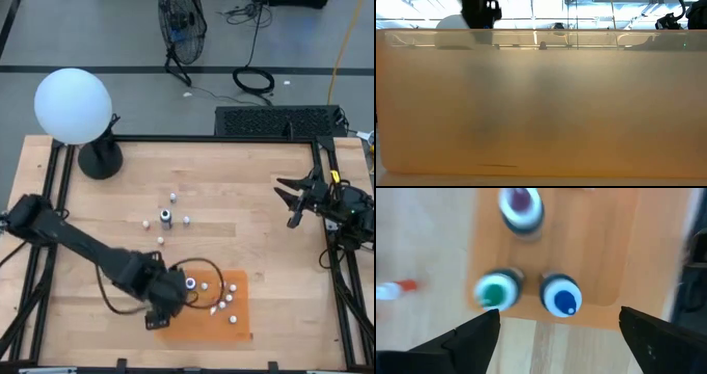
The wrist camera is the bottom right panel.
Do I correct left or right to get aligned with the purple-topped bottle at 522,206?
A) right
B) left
B

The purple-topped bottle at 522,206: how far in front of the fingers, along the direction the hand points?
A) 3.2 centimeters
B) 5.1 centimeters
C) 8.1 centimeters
A

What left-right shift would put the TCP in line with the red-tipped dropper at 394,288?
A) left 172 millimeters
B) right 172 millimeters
A

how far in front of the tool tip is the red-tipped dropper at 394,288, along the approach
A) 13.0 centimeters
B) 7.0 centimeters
B

